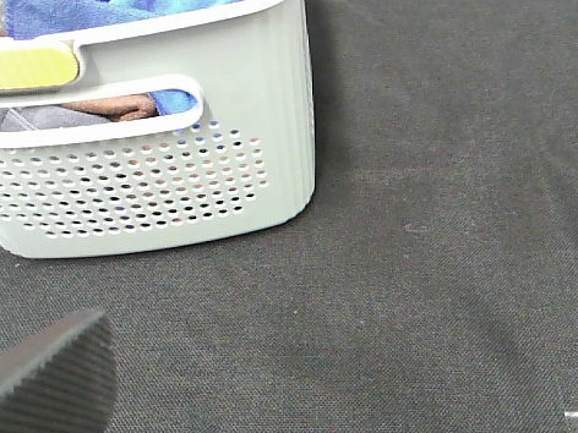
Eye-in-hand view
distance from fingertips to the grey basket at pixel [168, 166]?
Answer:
Roughly 0.278 meters.
